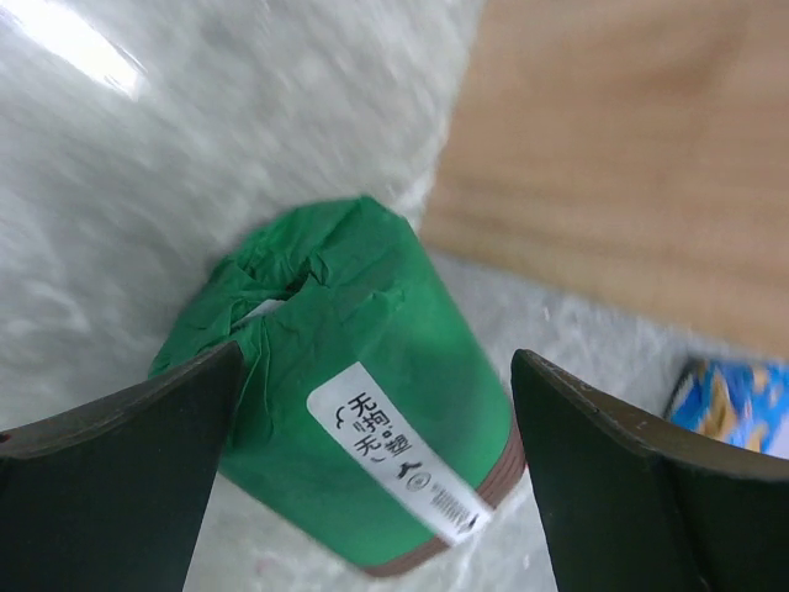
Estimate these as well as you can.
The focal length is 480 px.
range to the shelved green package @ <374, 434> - 13.8 centimetres
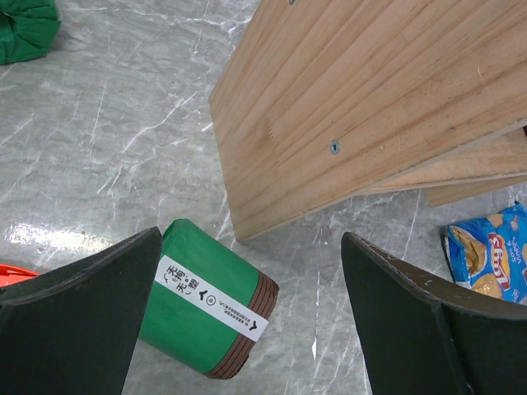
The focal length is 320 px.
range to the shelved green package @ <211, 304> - 25.7 centimetres
